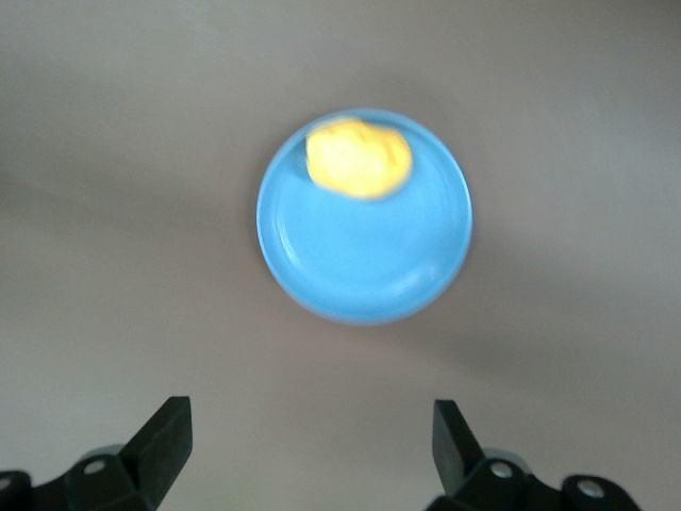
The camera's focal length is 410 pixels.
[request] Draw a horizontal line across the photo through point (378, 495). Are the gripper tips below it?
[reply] No.
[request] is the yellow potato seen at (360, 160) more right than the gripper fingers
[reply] Yes.
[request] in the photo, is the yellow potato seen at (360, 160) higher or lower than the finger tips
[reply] Higher.
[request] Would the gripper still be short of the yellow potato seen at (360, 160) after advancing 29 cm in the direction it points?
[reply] No.
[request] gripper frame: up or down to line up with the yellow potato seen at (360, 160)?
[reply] Up.
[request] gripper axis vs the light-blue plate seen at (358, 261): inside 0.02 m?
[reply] No.
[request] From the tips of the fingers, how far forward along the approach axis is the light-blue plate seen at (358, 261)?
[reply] Approx. 24.6 cm.
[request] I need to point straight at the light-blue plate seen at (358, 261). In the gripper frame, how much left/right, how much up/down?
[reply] Right: 2.8 cm, up: 2.7 cm.
